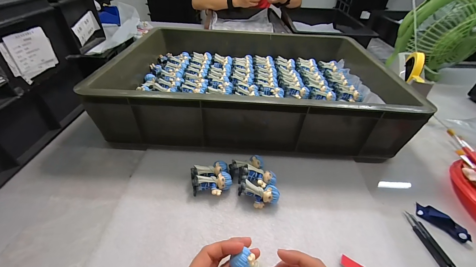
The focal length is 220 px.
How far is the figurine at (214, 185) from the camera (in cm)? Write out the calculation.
Endpoints: (192, 187), (232, 182)
True span ≈ 6.4 cm
Span in the image = √((232 − 192)² + (187 − 182)²) = 40 px
Distance from the camera = focal length × true span / span in the image = 220 × 6.4 / 40 = 35.2 cm
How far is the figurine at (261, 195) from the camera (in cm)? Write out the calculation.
Endpoints: (238, 190), (278, 199)
True span ≈ 6.5 cm
Span in the image = √((278 − 238)² + (199 − 190)²) = 41 px
Distance from the camera = focal length × true span / span in the image = 220 × 6.5 / 41 = 34.9 cm
